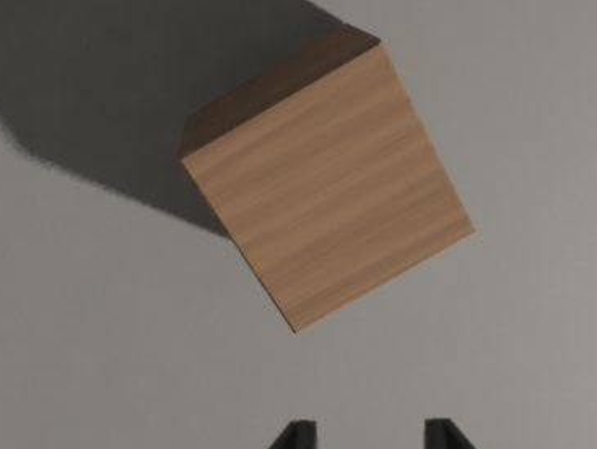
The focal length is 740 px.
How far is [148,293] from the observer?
10.20 inches

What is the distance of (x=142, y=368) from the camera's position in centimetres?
26.8

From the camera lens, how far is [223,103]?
224 mm

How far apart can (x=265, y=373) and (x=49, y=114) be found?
0.374 ft

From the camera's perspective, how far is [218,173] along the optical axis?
18.9 cm

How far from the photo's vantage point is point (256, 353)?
10.63 inches

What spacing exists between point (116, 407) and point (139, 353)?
0.077ft

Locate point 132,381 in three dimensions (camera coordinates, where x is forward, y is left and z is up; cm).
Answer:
(26.9, 5.9, -5.6)

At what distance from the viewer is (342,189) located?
0.633ft

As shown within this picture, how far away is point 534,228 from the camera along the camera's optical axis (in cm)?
26.4

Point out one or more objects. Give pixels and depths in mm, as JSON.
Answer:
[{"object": "cube", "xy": [324, 176], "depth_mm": 191}]

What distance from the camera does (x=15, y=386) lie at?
265 millimetres

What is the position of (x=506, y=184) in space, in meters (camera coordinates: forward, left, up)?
(0.258, -0.073, 0.014)
